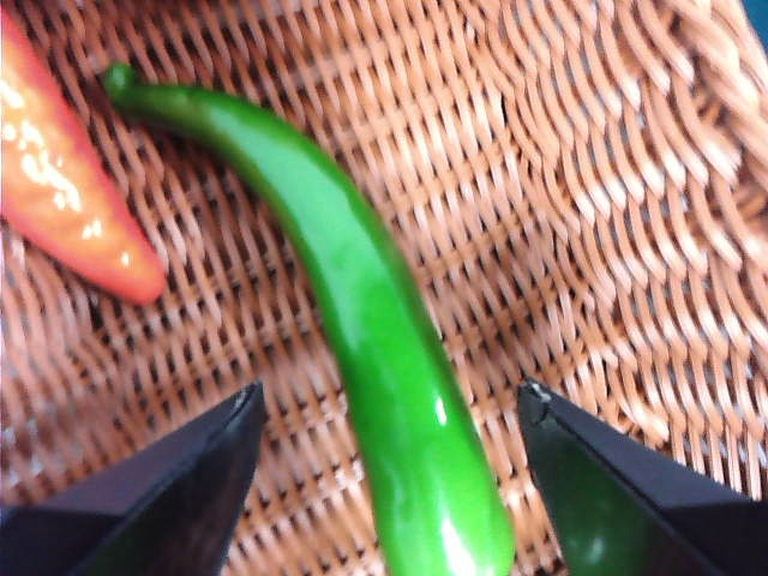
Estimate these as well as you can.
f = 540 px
<question>Pick the orange carrot at (x=61, y=204) as your reference: is the long glossy green pepper at (x=361, y=288) to the left or to the right in the frame?
(1) right (2) left</question>
<answer>1</answer>
<question>To move away from the long glossy green pepper at (x=361, y=288), should the gripper go up or down in the image?
(1) down (2) up</question>
<answer>1</answer>
